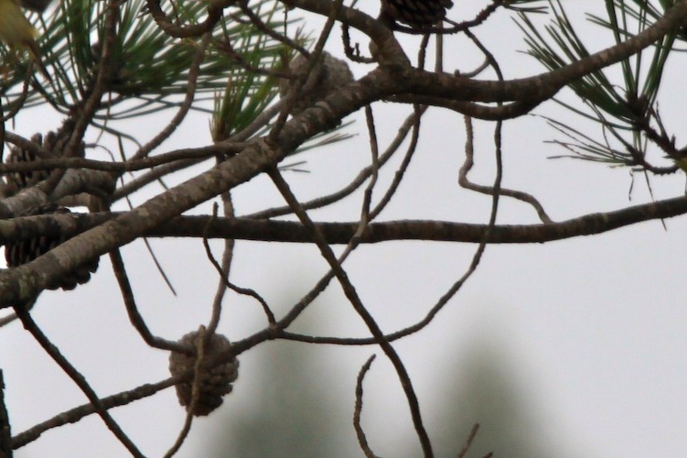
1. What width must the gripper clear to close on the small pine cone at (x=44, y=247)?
~5 cm.
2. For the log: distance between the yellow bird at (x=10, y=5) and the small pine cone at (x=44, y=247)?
~23 cm.
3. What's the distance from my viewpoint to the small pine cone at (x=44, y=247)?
~121 cm.
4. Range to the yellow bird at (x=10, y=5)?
~135 cm.
